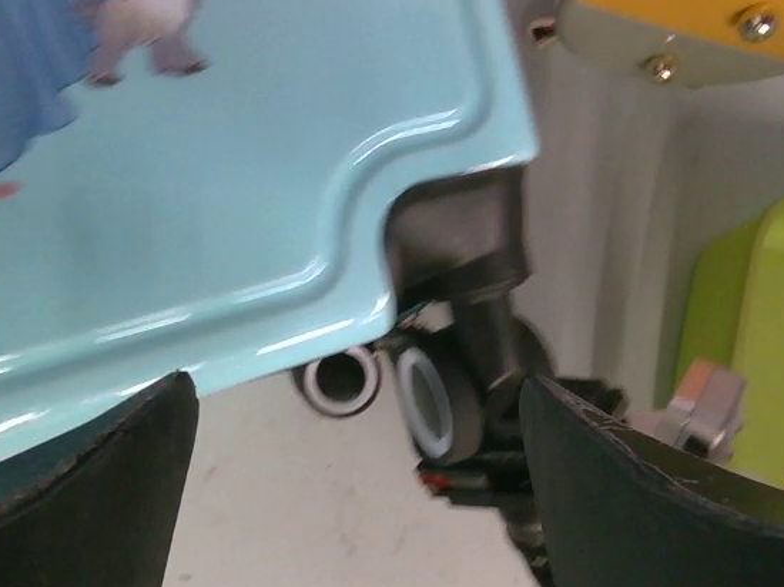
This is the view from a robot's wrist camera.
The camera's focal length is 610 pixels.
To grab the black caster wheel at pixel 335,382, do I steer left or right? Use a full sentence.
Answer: To center on the black caster wheel at pixel 335,382, the arm must translate left.
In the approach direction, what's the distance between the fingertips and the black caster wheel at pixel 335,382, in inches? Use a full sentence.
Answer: The approach-axis offset between the TCP and the black caster wheel at pixel 335,382 is 5.4 in.
